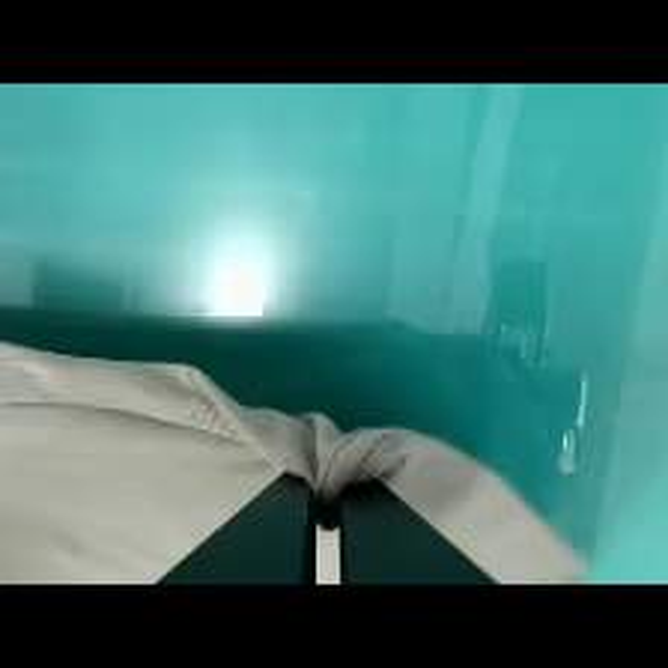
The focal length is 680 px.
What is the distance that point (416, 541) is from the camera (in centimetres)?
11.7

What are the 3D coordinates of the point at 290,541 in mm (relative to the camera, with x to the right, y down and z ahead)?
(0, 30, 121)

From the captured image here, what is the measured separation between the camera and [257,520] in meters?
0.127

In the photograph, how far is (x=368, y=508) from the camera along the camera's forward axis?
0.132m

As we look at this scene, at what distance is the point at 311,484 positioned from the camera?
0.147 meters

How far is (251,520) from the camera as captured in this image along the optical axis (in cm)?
12.7

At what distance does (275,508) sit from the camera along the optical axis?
0.436 feet

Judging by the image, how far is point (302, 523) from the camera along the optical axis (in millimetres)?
130

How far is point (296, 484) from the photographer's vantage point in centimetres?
14.6

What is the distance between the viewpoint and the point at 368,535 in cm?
12.0
